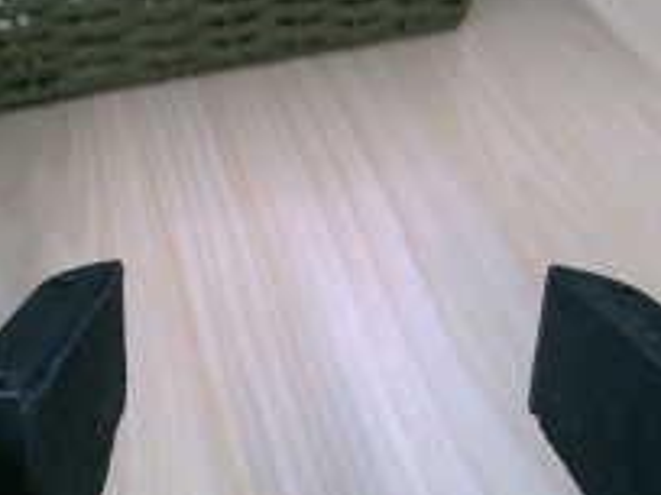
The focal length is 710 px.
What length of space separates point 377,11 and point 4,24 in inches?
5.83

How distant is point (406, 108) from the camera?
0.291m

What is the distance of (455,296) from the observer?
236mm

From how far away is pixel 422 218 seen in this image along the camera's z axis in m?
0.255

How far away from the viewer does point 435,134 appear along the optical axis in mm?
282

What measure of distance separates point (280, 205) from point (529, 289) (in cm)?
9.0

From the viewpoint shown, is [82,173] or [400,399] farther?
[82,173]

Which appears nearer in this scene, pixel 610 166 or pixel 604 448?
pixel 604 448

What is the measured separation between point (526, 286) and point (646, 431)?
0.164m

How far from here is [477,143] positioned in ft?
0.920

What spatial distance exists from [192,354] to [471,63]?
7.08 inches

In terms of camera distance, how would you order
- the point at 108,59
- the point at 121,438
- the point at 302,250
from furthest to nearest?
the point at 108,59 > the point at 302,250 > the point at 121,438

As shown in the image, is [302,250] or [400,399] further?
[302,250]

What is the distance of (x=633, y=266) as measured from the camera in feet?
0.819

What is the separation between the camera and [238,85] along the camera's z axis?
292 millimetres

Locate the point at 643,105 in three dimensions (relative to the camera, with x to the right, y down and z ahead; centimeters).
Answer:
(12.7, -5.8, 30.1)

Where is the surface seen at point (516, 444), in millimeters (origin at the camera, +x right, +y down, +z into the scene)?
(53, 57, 207)

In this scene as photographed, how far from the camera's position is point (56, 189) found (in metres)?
0.251

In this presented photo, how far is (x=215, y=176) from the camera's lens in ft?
0.854

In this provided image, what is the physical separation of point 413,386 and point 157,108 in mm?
151

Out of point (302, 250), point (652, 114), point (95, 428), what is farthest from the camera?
point (652, 114)

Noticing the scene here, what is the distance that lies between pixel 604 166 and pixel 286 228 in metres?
0.125

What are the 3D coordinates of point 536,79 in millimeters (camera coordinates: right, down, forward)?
(86, -71, 307)
